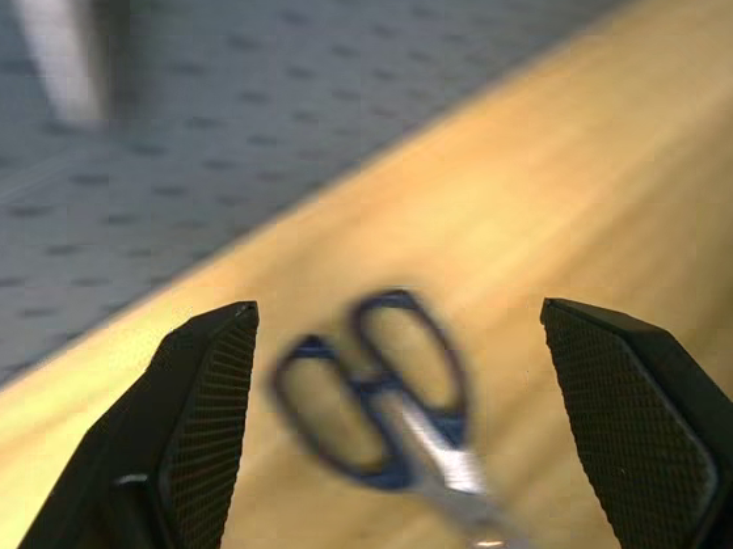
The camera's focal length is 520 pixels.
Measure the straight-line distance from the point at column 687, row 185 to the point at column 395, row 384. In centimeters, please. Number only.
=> 21.0
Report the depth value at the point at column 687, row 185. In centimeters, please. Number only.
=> 29.8
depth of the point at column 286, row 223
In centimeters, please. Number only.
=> 28.9
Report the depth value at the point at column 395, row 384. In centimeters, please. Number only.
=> 23.7
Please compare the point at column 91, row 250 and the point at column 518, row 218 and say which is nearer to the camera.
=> point at column 91, row 250
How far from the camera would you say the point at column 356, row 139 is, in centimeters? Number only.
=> 28.0
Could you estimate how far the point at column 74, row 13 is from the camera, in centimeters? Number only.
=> 13.8
